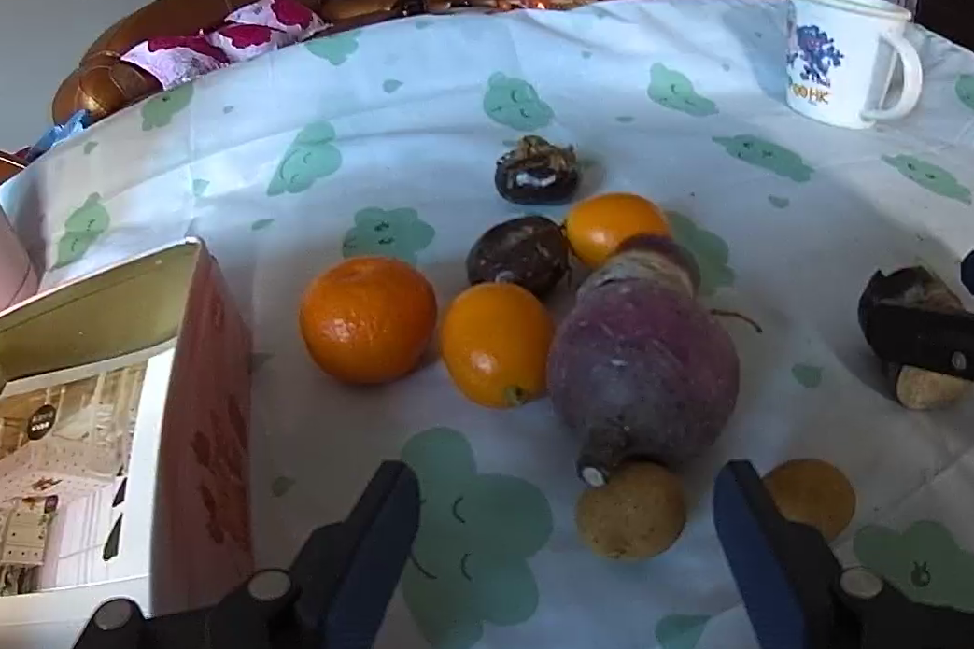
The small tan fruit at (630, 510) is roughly 0.027 m across.
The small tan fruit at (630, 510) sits 0.128 m from the camera.
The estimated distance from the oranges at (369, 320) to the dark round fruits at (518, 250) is 0.062 m.
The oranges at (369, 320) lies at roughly 0.172 m from the camera.
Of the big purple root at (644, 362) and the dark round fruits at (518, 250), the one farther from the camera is the dark round fruits.
